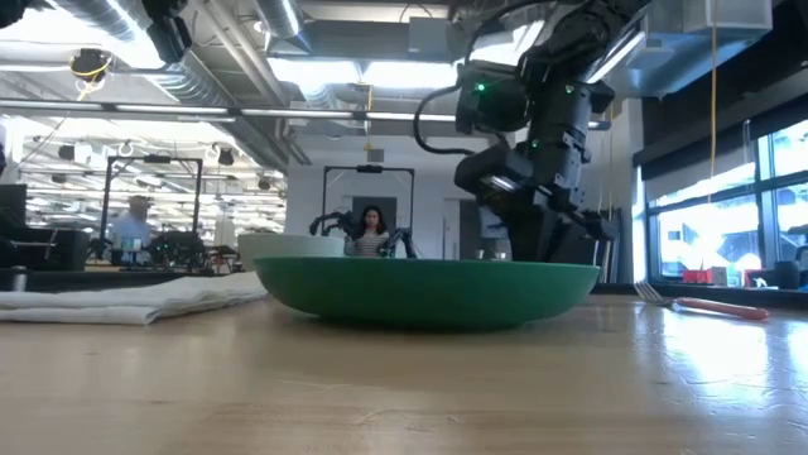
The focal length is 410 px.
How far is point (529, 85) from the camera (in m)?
0.417
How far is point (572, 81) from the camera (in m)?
0.401
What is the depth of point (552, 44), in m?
0.388
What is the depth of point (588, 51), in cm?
39.8
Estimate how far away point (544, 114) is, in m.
0.400
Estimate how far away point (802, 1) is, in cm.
41.2
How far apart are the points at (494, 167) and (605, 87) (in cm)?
16.9
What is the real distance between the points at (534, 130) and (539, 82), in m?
0.054
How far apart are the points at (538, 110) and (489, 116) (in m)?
0.048
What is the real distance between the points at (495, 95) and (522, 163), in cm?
9.8
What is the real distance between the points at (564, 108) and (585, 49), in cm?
5.9
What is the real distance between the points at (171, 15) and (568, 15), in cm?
39.6
